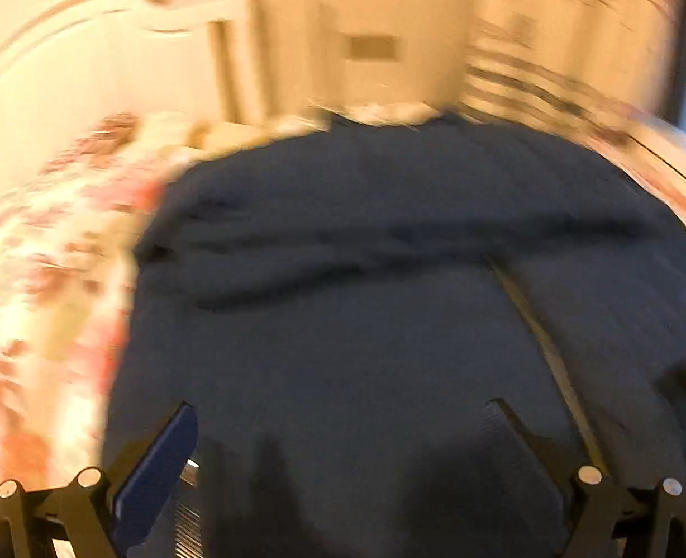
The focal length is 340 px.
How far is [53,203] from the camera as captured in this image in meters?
0.27

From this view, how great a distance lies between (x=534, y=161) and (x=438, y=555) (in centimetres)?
27.4

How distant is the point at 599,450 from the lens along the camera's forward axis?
11.3 cm

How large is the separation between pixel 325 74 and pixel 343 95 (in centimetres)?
9.3

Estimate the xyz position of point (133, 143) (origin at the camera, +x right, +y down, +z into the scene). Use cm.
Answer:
(-51.5, -34.6, 69.6)

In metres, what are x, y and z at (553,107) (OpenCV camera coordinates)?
(0.483, -0.407, 0.619)

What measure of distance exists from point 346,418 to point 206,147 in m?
0.86

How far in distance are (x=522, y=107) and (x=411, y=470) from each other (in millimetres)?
927

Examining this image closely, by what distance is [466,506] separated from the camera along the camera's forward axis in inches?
4.21

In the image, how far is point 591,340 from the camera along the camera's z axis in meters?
0.15

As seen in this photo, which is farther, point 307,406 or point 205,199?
point 205,199

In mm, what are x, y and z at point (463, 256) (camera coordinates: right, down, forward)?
(74, -14, 205)

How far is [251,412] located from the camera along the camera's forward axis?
142 mm

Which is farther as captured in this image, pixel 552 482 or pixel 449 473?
pixel 449 473

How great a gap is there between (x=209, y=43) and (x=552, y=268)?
3.330 ft

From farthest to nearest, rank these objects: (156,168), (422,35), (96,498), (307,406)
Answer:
(422,35)
(156,168)
(307,406)
(96,498)

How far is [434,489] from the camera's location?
114 millimetres

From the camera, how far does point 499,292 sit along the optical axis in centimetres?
18.7

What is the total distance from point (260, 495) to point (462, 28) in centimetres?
124.5

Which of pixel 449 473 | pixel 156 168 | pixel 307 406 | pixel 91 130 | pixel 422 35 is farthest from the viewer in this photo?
pixel 422 35

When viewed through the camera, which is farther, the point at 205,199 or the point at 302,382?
the point at 205,199

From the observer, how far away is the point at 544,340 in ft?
0.53

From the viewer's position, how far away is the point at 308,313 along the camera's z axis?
180mm
